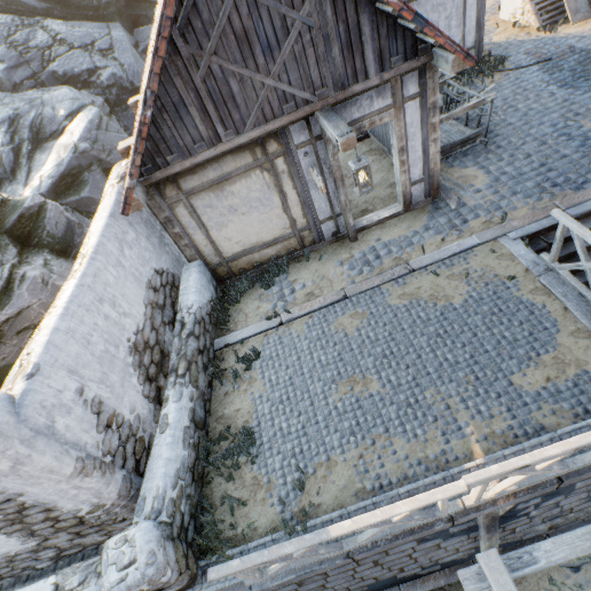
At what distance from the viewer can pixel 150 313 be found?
673cm

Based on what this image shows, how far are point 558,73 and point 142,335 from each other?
12.9 m

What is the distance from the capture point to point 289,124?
6819mm

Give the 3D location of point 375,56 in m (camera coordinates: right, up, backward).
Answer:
(1.29, 3.81, -6.18)

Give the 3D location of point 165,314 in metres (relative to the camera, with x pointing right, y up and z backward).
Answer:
(-2.51, -0.40, -7.19)

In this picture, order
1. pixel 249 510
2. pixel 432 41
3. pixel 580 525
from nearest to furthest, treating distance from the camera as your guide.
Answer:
pixel 249 510, pixel 432 41, pixel 580 525

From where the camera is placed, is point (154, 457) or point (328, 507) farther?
point (154, 457)

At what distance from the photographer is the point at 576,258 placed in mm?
7078

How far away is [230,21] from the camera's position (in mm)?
5523

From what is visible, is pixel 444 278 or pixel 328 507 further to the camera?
pixel 444 278

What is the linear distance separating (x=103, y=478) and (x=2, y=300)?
4900mm

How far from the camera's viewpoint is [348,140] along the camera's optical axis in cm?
559

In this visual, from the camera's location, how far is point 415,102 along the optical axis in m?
7.11

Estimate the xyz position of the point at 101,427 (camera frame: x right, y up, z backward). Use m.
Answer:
(-2.58, -1.78, -4.84)

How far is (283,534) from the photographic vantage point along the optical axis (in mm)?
4888

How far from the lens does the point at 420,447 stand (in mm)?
5171

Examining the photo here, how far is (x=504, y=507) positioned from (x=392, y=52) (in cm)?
726

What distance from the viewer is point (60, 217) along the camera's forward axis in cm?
976

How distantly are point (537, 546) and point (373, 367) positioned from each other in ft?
10.5

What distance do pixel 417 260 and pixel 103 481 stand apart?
21.4ft

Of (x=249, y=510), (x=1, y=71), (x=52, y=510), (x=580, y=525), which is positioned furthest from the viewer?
(x=1, y=71)

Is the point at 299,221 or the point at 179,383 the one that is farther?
the point at 299,221

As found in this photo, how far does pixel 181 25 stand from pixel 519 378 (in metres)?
7.02
